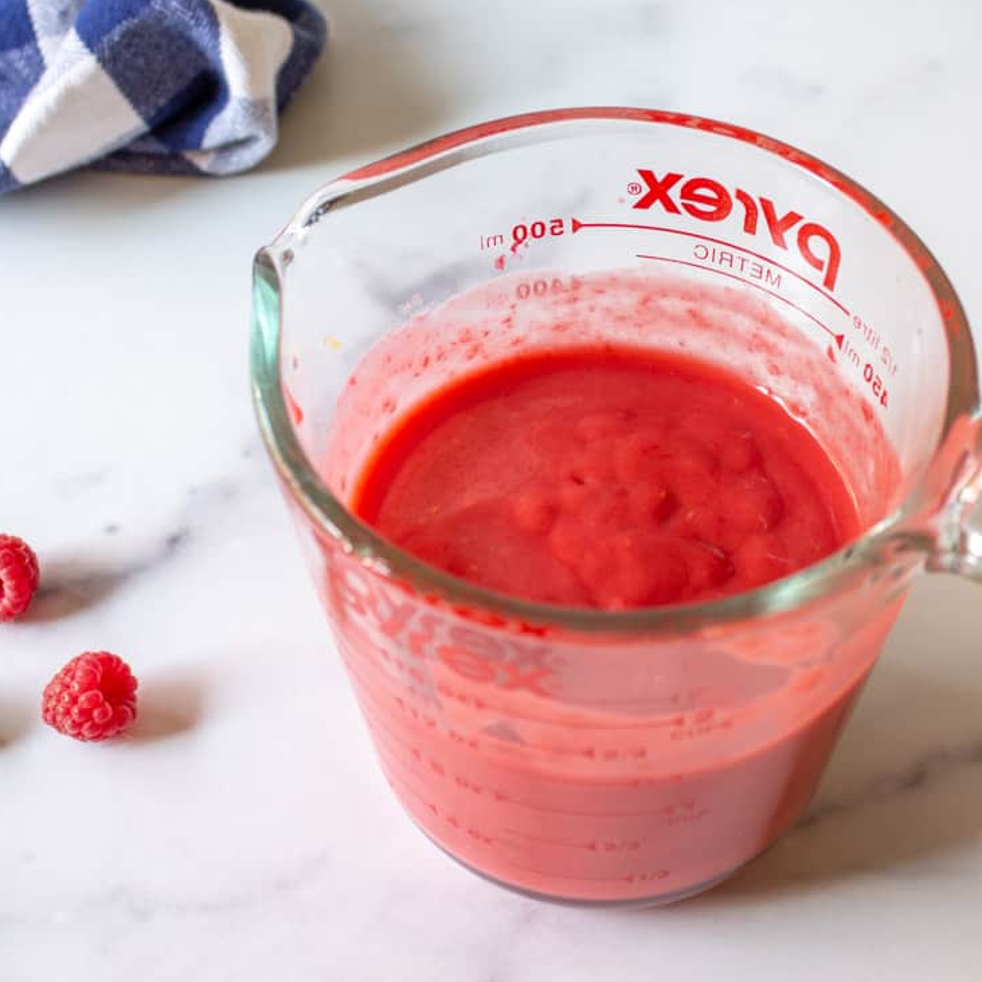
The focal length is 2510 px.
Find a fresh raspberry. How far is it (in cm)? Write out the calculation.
Location: (92, 697)
Edge pixels: (45, 722), (133, 675)
Size in pixels = sqrt((133 - 45)^2 + (722 - 675)^2) = 100 px
Real size: about 1.8 cm
Depth = focal length * real size / size in pixels = 2510 * 1.8 / 100 = 45.2 cm
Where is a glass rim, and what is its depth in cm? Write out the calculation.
Location: (528, 610)
Edge pixels: (251, 352), (966, 417)
Size in pixels = sqrt((966 - 251)^2 + (417 - 352)^2) = 718 px
Real size: about 10.9 cm
Depth = focal length * real size / size in pixels = 2510 * 10.9 / 718 = 38.1 cm
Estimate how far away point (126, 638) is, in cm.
46.8
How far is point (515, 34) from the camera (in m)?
0.584
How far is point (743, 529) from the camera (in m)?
0.425
